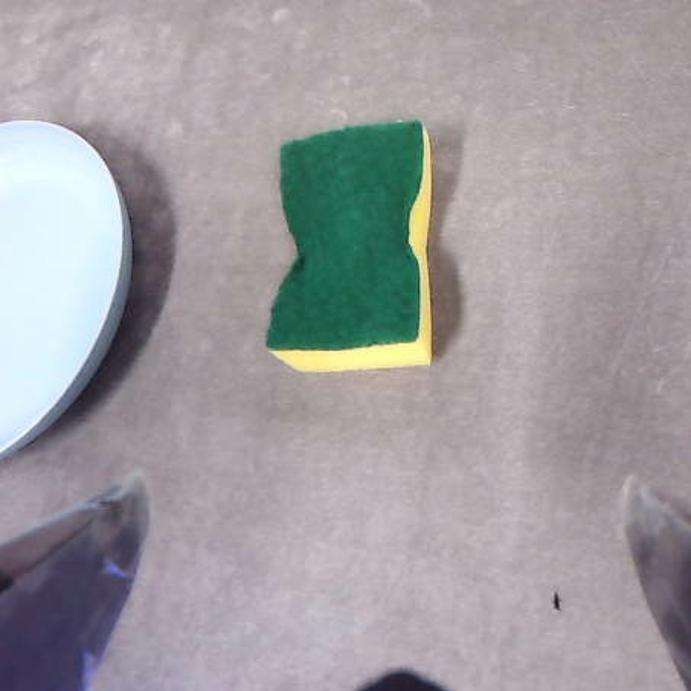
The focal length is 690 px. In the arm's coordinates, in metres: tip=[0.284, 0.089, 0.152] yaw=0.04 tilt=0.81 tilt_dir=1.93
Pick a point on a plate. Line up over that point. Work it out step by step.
Plate: at (9, 255)
Where the gripper would land: (501, 569)
Offset right in the picture ≈ -0.263 m
Offset up in the picture ≈ 0.172 m
Picture right, in the arm's axes = (cos(yaw), sin(yaw)) = (cos(0.04), sin(0.04)) = (0.999, 0.040)
Picture up, in the arm's axes = (-sin(yaw), cos(yaw)) = (-0.040, 0.999)
Move = offset right * picture right + offset up * picture up = -0.263 * (0.999, 0.040) + 0.172 * (-0.040, 0.999) = (-0.270, 0.161) m
Target = tip + move = (0.284, 0.089) + (-0.270, 0.161) = (0.014, 0.250) m
Length of the move = sqrt((-0.270)^2 + 0.161^2) = 0.314 m
Lined up to begin with (within 0.02 m)? 0.314 >= 0.02, so no
